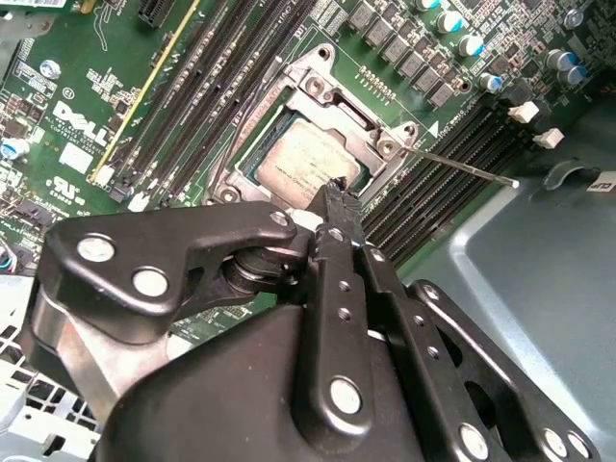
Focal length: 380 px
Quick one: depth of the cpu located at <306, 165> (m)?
0.188 m
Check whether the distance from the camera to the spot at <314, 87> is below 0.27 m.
Yes
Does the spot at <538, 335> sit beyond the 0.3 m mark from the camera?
No
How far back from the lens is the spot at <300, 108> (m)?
0.175 m
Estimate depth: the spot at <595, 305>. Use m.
0.140 m
